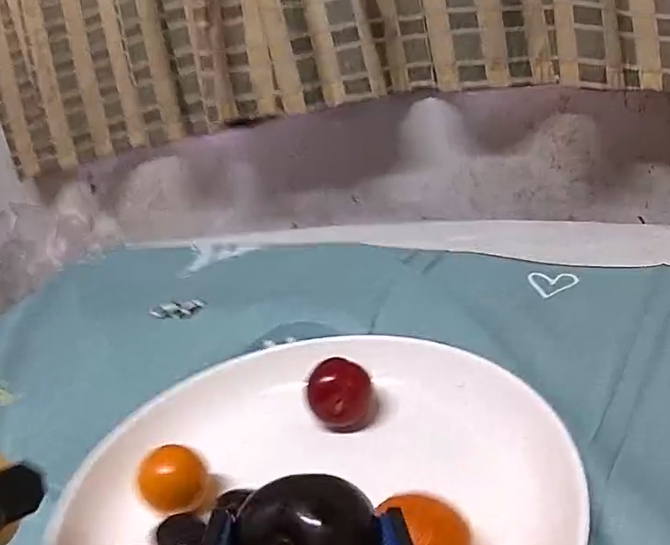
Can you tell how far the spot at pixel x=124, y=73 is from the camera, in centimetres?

Approx. 104.0 centimetres.

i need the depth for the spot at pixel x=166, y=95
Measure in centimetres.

Approx. 94.6 centimetres.

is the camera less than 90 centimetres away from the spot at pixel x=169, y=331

Yes.

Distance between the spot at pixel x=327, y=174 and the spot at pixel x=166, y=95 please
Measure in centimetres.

Approx. 34.5 centimetres.

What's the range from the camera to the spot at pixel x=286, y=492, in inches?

Approx. 4.3 inches.

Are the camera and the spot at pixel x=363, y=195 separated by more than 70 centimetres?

Yes.

